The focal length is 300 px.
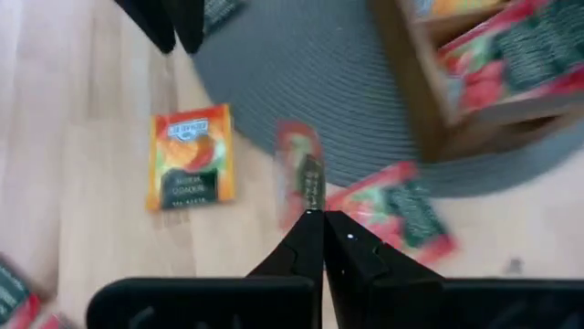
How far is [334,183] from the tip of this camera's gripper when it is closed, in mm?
101

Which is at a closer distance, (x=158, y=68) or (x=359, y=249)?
(x=359, y=249)

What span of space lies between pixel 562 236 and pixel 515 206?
31 millimetres

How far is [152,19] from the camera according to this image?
19.9 centimetres

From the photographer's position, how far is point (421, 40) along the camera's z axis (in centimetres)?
18.4

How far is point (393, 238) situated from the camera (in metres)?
0.19

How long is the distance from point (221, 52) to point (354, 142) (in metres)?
0.14

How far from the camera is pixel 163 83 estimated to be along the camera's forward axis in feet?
0.81

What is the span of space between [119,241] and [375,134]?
20.0 cm

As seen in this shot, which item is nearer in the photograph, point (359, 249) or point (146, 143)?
point (359, 249)

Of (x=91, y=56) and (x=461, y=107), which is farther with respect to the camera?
(x=91, y=56)

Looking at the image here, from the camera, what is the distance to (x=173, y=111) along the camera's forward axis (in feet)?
0.78

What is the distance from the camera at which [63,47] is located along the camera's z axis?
0.877 feet

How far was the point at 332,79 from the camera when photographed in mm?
236

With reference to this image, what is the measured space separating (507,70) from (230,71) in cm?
19.6

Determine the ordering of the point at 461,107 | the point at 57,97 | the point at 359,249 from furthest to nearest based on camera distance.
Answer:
the point at 57,97 → the point at 461,107 → the point at 359,249

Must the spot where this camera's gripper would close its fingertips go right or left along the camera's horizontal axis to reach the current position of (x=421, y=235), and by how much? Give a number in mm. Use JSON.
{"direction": "right", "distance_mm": 73}

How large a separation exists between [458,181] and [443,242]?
0.04 meters

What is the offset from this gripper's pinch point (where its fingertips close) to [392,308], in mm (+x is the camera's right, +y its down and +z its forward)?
(6, 6, -60)

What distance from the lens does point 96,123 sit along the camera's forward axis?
0.785 ft

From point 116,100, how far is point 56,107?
5.3cm

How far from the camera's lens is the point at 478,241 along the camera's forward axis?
0.623 feet

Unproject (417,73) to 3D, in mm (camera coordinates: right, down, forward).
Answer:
(80, -59, 189)

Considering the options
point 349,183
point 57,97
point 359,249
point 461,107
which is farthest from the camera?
point 57,97

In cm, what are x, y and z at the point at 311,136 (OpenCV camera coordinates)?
(1.4, -2.2, 22.1)

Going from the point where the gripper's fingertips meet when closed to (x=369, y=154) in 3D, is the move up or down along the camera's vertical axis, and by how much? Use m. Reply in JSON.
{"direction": "up", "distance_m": 0.026}

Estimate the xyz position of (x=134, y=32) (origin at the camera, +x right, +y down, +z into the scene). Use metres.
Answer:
(-0.145, -0.122, 0.267)
